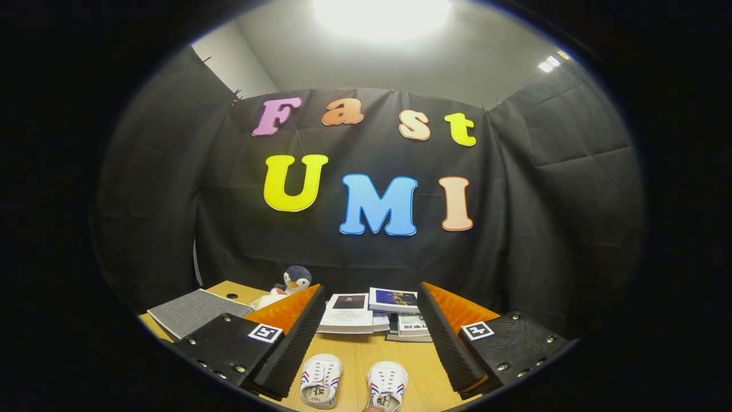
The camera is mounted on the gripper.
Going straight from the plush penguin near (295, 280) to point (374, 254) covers 0.395 m.
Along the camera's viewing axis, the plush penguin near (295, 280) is 0.589 m out.
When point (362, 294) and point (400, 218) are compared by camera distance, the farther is point (400, 218).
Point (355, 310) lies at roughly 0.536 m from the camera.
